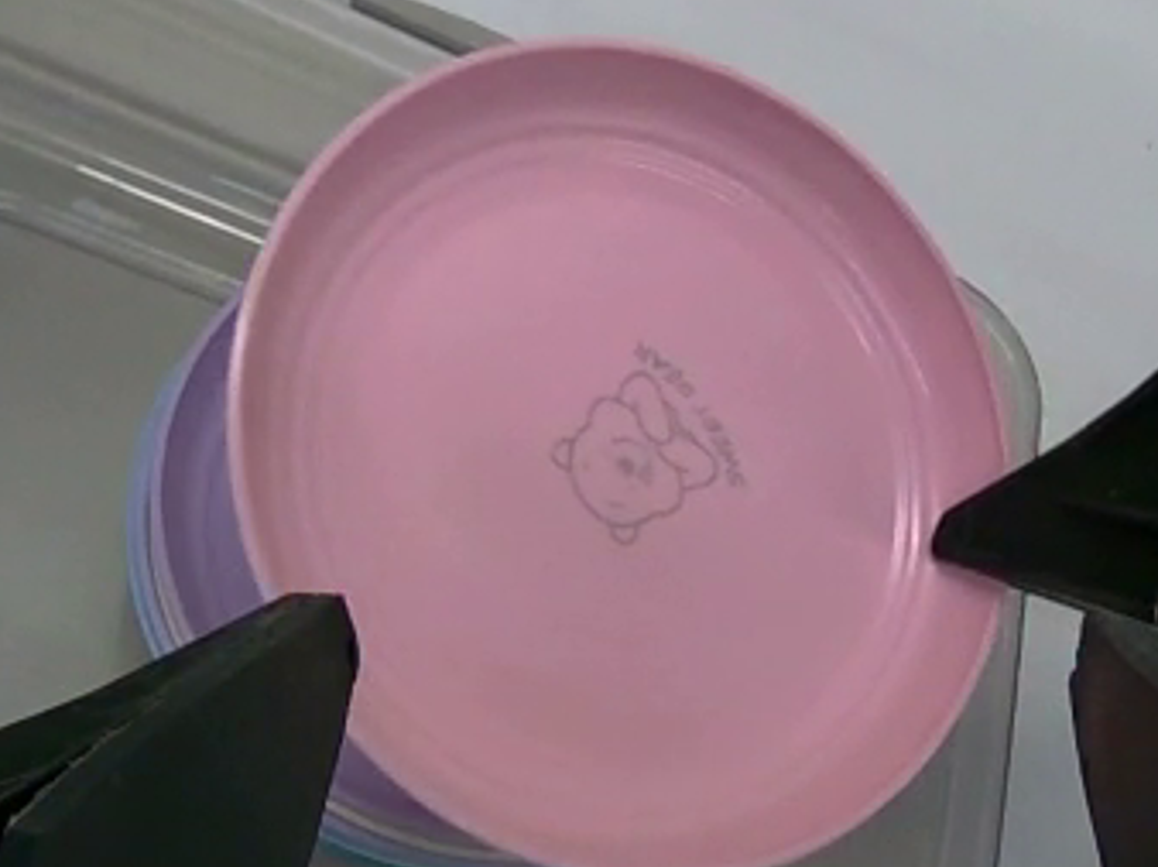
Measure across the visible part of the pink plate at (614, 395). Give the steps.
Real span ≈ 19.5 cm
Edges: (408, 87), (841, 830)
Span in the image = √((841 - 408)² + (830 - 87)²) = 860 px
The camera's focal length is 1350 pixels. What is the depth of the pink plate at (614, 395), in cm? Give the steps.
Distance = focal length × real span / span in the image = 1350 × 19.5 / 860 = 30.6 cm
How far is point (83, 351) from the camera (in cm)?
42.0
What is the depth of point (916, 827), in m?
0.402
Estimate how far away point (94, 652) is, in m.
0.386
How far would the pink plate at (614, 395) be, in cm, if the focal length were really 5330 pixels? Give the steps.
Distance = focal length × real span / span in the image = 5330 × 19.5 / 860 = 120.9 cm
